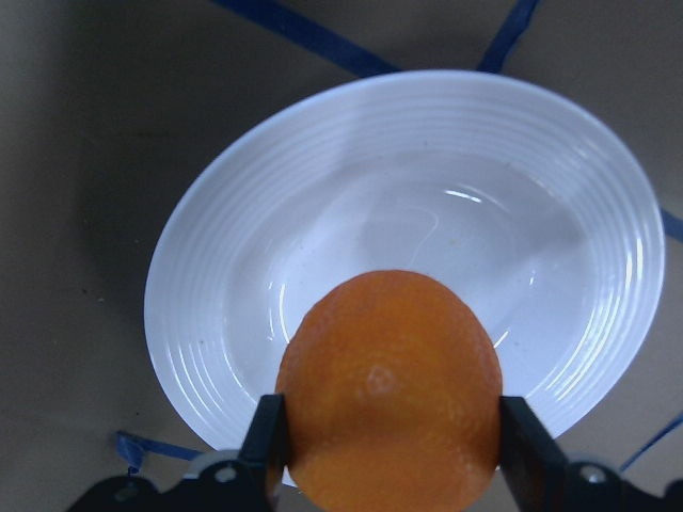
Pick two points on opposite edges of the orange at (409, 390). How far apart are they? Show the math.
Actual span: about 6.7 cm
Opposite edges: (276, 390), (501, 390)
Span in pixels = 501 - 276 = 225 px
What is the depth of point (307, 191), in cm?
18.5
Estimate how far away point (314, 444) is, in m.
0.14
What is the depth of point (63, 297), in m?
0.23
